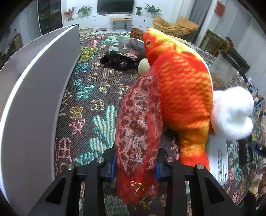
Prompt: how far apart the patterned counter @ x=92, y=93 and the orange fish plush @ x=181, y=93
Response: Approximately 14.8 centimetres.

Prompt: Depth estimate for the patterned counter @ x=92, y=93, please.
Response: Approximately 17.5 centimetres.

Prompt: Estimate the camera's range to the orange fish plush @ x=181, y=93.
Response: Approximately 10.7 centimetres.

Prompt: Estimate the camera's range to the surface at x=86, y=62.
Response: Approximately 21.9 centimetres.

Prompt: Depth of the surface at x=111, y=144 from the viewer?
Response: Approximately 13.7 centimetres.

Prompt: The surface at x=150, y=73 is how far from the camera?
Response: Approximately 10.2 centimetres.

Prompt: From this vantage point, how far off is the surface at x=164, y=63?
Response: Approximately 11.2 centimetres.

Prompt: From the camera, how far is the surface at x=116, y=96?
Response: Approximately 17.9 centimetres.

